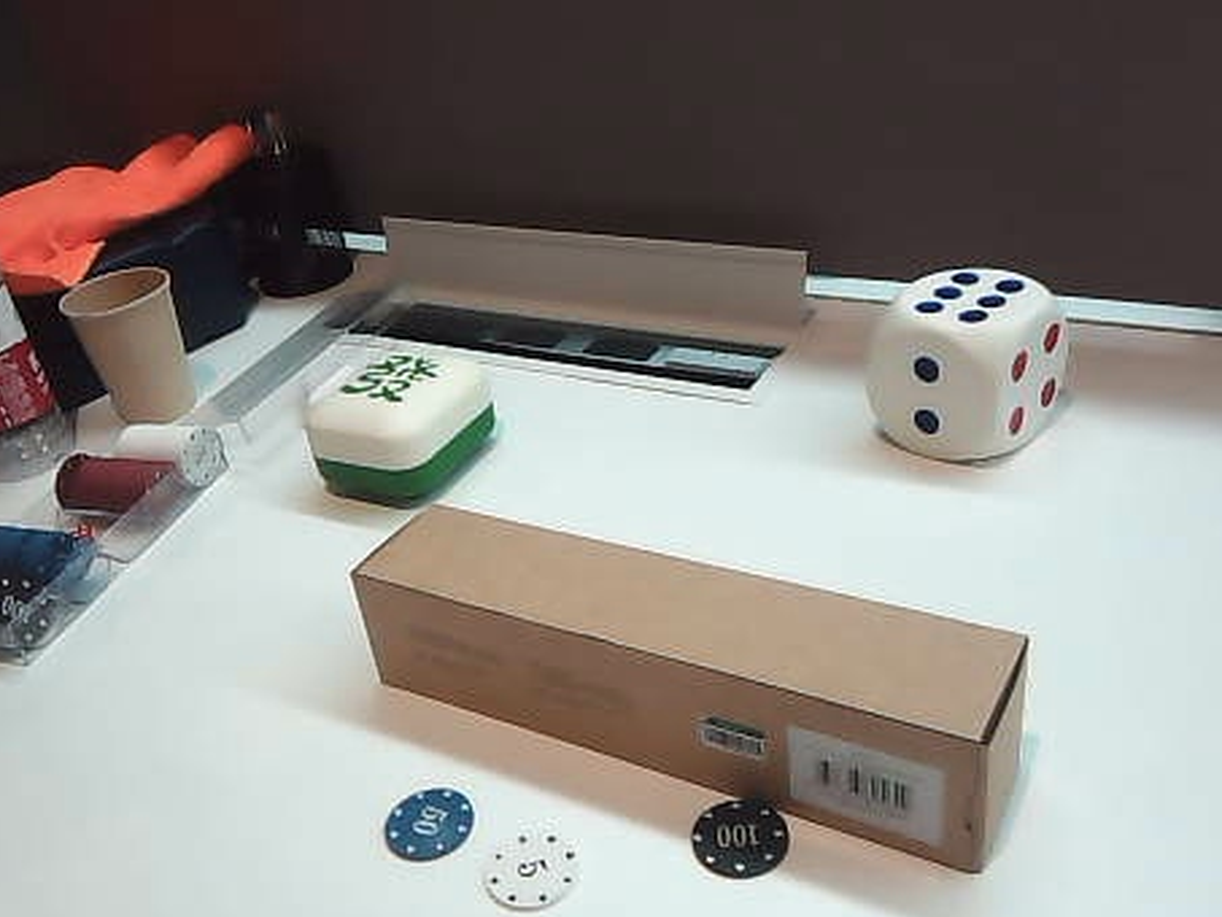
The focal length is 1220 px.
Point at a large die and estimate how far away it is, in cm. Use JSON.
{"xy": [967, 368], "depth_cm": 64.3}
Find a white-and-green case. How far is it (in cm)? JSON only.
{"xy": [400, 427], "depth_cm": 70.3}
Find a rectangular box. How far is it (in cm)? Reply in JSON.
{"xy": [689, 672], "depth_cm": 48.5}
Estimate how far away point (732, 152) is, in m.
0.83
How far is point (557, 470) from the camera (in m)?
0.74
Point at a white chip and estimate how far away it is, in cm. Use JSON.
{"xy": [530, 869], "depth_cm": 49.5}
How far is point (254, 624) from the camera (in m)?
0.66
